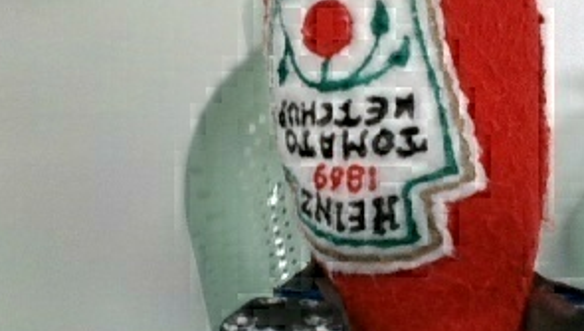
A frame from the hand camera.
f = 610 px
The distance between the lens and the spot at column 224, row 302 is thirty-six centimetres.
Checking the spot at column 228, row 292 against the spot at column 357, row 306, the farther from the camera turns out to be the spot at column 228, row 292.
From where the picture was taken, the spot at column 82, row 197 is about thirty-six centimetres away.
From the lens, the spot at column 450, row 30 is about twelve centimetres away.
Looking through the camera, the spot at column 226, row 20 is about thirty-six centimetres away.
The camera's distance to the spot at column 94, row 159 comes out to thirty-six centimetres.
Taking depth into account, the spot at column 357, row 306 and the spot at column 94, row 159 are twenty-five centimetres apart.
